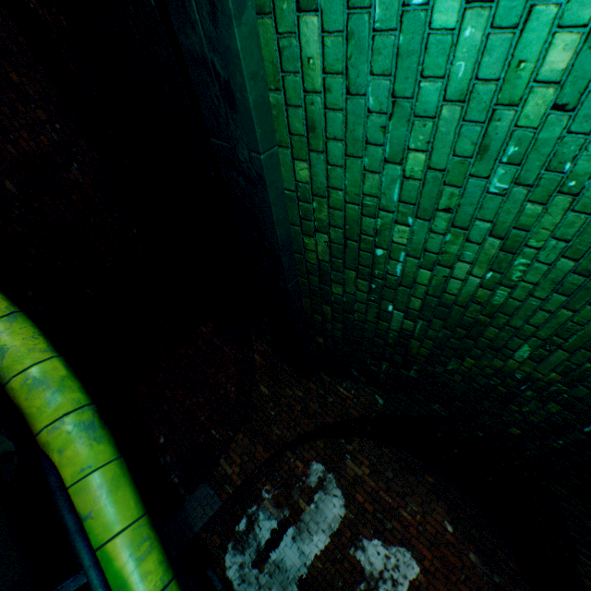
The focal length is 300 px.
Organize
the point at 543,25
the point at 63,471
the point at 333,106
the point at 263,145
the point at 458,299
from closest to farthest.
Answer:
the point at 543,25, the point at 333,106, the point at 263,145, the point at 458,299, the point at 63,471

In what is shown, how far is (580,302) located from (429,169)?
1064 mm

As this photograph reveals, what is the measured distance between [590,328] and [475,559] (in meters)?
4.12

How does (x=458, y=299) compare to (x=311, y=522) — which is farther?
(x=311, y=522)

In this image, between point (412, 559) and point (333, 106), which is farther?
point (412, 559)

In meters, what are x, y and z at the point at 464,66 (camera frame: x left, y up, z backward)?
(-0.68, 0.92, -1.19)

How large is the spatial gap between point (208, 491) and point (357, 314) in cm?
388

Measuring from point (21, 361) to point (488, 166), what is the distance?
3411 millimetres

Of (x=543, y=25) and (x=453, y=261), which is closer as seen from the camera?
(x=543, y=25)

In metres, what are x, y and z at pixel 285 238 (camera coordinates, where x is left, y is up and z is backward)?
(0.08, 0.47, -2.44)

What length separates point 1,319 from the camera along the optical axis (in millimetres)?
2357

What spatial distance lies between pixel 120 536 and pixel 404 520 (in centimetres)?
387

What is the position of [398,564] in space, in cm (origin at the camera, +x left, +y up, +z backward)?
(-139, -362, -398)

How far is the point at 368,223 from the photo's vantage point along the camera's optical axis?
6.53 ft

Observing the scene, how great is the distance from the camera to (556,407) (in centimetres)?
214

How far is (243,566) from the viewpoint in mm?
4148

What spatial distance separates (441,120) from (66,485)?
3.33 metres

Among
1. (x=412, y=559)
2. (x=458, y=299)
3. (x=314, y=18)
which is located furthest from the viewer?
(x=412, y=559)

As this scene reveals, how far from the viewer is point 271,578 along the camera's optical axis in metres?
4.04

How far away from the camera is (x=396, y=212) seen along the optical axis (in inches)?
71.9

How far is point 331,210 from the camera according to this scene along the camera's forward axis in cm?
207

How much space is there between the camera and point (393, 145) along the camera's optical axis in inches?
60.9

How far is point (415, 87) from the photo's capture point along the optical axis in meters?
1.32
